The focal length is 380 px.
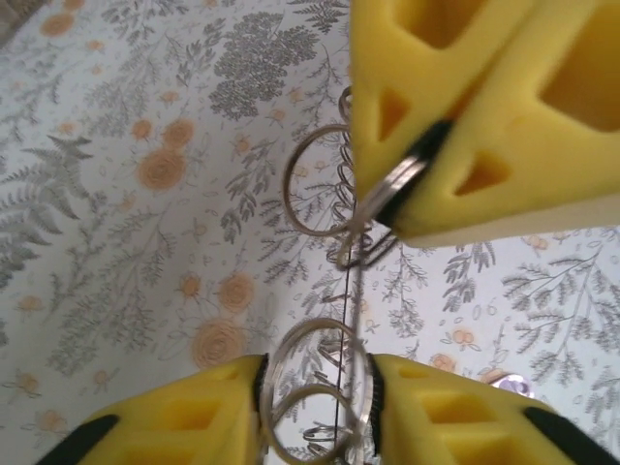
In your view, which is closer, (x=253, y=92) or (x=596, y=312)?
(x=596, y=312)

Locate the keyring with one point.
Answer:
(315,179)

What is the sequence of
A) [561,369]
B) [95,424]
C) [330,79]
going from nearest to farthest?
[95,424] → [561,369] → [330,79]

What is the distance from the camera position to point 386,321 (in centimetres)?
27.8

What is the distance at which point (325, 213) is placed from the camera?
318mm

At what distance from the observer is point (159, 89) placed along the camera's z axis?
390mm

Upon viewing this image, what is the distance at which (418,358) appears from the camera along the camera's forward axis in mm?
266

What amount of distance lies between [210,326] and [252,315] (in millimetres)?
33

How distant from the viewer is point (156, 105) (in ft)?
1.252

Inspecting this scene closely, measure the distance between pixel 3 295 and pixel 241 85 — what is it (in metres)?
0.283

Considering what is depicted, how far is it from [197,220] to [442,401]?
0.284m

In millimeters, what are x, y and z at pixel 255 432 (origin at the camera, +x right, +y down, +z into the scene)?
(-11, 39, 73)

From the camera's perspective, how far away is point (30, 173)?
1.171ft

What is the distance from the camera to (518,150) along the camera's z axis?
4.1 cm

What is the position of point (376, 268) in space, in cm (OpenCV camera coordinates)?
(4.9, 2.8, 29.6)

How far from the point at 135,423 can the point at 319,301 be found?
0.229 meters

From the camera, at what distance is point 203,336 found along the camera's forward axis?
0.929 feet

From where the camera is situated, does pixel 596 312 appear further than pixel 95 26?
No
